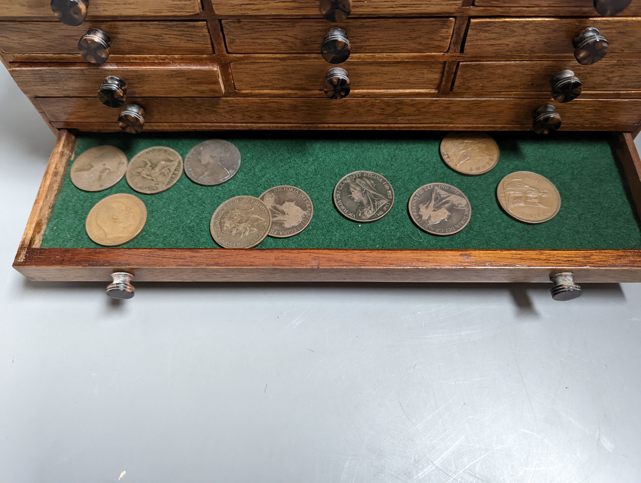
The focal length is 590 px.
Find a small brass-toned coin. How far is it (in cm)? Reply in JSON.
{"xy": [529, 197], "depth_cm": 28.8}
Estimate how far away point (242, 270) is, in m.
0.262
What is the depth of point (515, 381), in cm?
26.8
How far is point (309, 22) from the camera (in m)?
0.235
